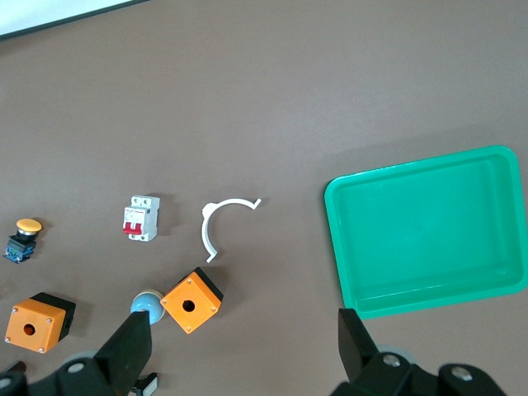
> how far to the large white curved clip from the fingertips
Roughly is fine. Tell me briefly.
About 17 in.
